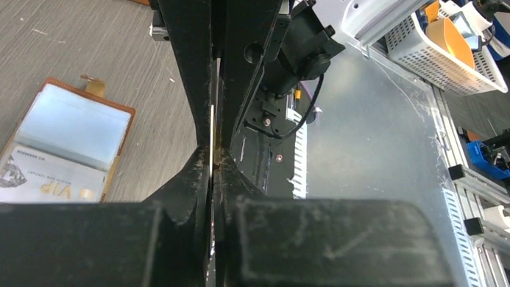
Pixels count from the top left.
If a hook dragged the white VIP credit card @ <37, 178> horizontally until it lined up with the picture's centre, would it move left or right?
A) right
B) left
A
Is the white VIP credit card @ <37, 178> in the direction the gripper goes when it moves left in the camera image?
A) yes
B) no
A
